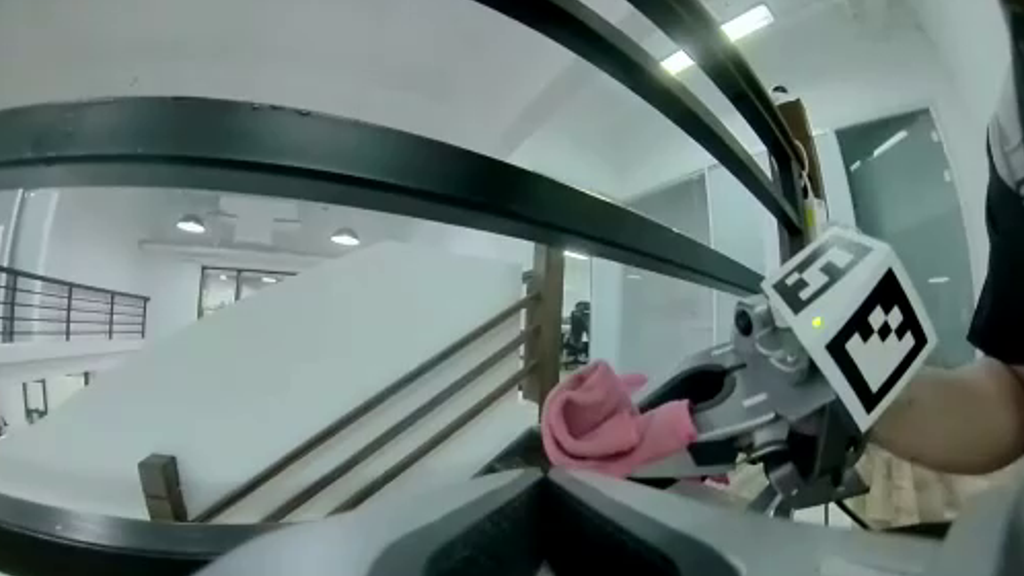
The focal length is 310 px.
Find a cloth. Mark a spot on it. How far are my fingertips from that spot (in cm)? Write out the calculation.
Where the fingertips would meet: pixel (563, 466), depth ≈ 11.0 cm
Cloth: pixel (593, 424), depth ≈ 17.5 cm
Ahead = object depth - fingertip depth = 17.5 - 11.0 = 6.5 cm
Right of the fingertips ≈ 2.2 cm
Down from the fingertips ≈ 0.6 cm
Straight-line distance = √(ahead² + right² + down²) = √(6.5² + 2.2² + 0.6²) = 6.9 cm
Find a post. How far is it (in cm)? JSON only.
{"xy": [545, 276], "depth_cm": 169.2}
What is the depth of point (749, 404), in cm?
14.6
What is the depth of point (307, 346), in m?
1.137
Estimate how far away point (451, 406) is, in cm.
145.5
